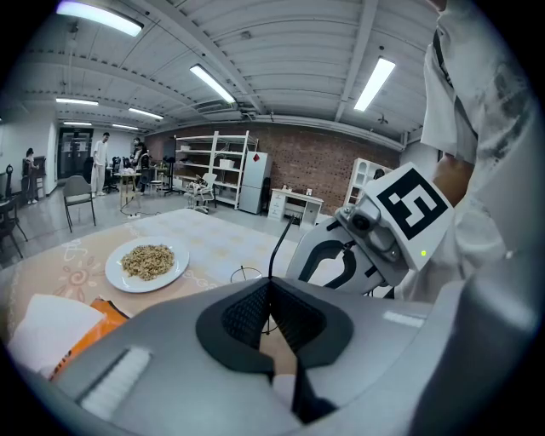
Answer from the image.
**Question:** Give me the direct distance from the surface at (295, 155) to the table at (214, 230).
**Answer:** 10.8ft

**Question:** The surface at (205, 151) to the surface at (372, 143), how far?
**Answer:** 14.7ft

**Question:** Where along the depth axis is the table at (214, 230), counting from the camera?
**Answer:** 1.2ft

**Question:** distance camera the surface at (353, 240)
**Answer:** 0.4ft

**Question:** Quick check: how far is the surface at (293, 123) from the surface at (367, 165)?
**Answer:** 6.8ft

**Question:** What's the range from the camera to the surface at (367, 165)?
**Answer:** 8.0ft

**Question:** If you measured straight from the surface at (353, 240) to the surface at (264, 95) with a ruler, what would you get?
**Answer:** 11.6ft

